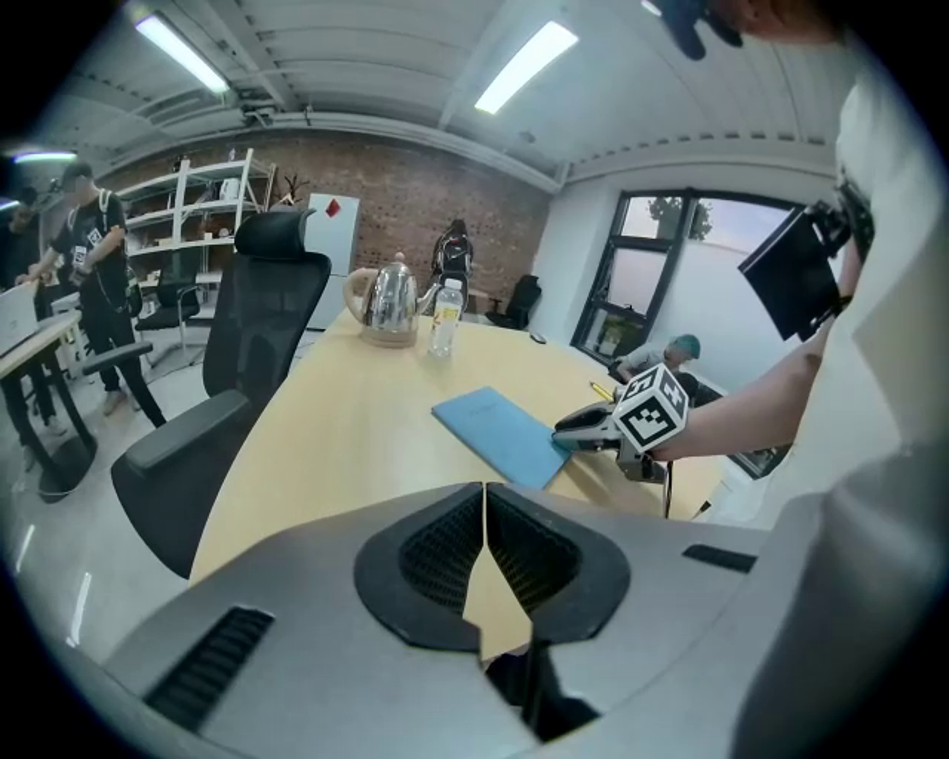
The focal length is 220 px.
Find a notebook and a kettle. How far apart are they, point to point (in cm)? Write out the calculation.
Notebook: pixel (496, 427), depth ≈ 36.5 cm
Kettle: pixel (390, 307), depth ≈ 53.7 cm
Gap in the image plane ≈ 36.5 cm
Depth gap = 53.7 - 36.5 = 17.2 cm
Distance = sqrt(gap in the image plane^2 + depth gap^2) = sqrt(36.5^2 + 17.2^2) = 40.3 cm
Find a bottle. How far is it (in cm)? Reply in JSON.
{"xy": [450, 298], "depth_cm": 52.9}
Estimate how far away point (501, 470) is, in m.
0.286
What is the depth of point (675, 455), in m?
0.241
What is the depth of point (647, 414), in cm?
22.5
